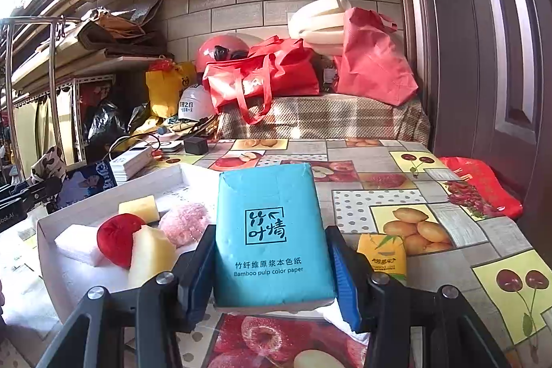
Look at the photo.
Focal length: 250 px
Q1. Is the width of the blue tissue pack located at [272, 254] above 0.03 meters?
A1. Yes.

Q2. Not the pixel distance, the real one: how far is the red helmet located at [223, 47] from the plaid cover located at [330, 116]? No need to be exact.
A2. 0.52 meters.

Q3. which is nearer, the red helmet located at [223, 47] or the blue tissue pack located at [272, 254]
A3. The blue tissue pack.

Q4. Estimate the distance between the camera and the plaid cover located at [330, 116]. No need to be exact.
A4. 0.80 meters.

